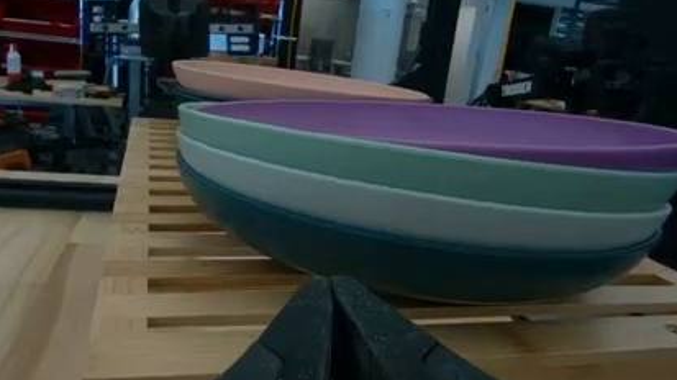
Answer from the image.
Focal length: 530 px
The surface at (300, 205) sits 15.3 cm from the camera.
Relative to the camera, the dark teal plate at (418, 254) sits at a depth of 14.7 cm.
Looking through the camera, the mint green plate at (418, 167) is about 14.1 cm away.
From where the picture was taken, the surface at (407, 112) is about 32.9 cm away.
Of the pale blue-white plate at (384, 207) and the surface at (323, 40), the shallower in depth is the pale blue-white plate at (384, 207).
